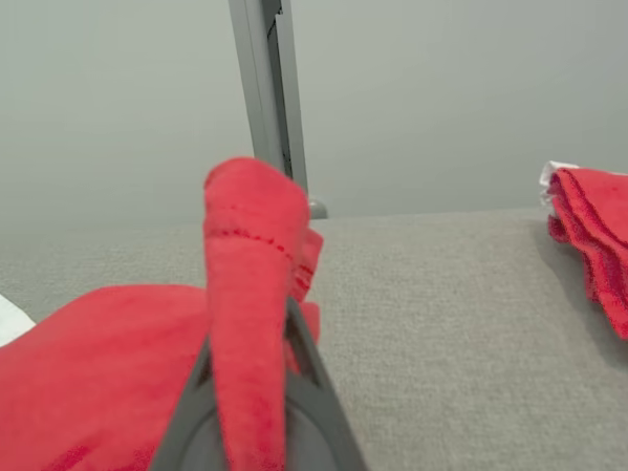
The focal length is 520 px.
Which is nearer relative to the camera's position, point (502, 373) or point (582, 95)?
point (502, 373)

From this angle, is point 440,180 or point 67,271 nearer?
point 67,271

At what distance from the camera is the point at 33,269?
0.350 m

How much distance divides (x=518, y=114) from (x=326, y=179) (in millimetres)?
226

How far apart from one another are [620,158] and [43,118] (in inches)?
27.45

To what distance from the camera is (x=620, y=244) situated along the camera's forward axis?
9.52 inches

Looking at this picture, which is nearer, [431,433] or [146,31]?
[431,433]

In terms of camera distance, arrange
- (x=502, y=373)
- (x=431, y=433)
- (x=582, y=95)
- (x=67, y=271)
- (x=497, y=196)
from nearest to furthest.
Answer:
(x=431, y=433), (x=502, y=373), (x=67, y=271), (x=582, y=95), (x=497, y=196)

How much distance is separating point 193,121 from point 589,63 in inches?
17.32

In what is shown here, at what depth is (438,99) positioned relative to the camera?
59.8 centimetres

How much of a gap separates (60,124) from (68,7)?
0.142 m

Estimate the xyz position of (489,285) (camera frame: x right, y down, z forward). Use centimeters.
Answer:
(9.4, 2.8, 28.5)

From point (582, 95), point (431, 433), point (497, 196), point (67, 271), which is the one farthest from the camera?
point (497, 196)

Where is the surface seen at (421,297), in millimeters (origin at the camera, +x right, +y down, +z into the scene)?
(57, 33, 278)

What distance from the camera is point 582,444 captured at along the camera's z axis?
7.52 inches

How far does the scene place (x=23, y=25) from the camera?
589mm

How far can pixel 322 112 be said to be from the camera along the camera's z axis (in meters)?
0.615

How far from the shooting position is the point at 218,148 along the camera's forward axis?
2.111ft

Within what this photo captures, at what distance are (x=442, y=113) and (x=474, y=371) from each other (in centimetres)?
43.3

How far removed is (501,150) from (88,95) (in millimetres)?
500

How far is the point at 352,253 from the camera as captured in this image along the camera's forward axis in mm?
329

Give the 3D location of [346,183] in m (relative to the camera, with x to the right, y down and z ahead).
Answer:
(0.039, -0.066, 0.655)

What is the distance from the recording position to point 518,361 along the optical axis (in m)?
0.231
